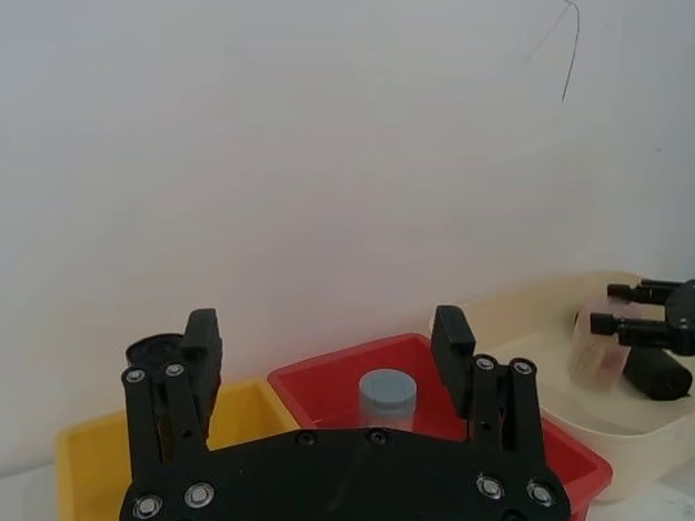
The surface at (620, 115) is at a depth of 67.8 cm.
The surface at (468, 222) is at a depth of 62.1 cm.
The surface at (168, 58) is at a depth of 40.4 cm.
